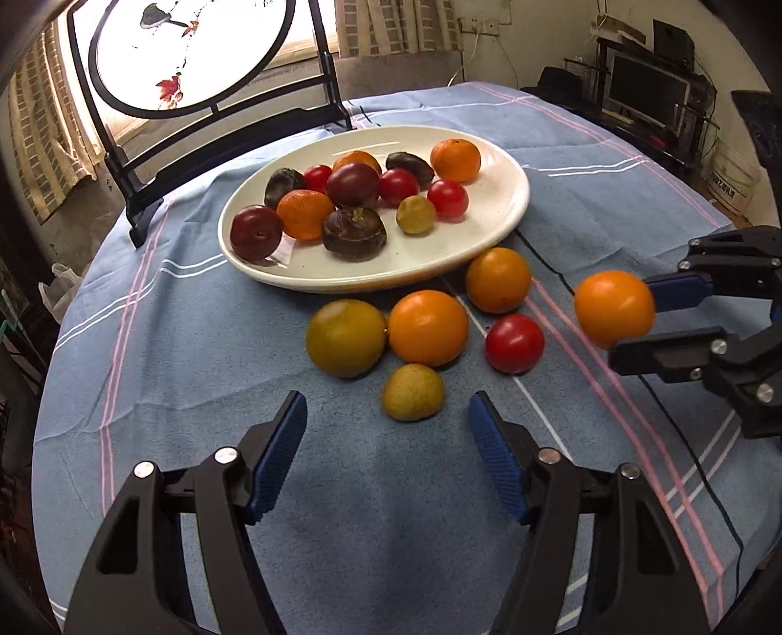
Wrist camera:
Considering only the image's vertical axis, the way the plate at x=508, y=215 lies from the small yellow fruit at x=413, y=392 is up.
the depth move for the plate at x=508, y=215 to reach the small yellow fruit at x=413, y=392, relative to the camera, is closer
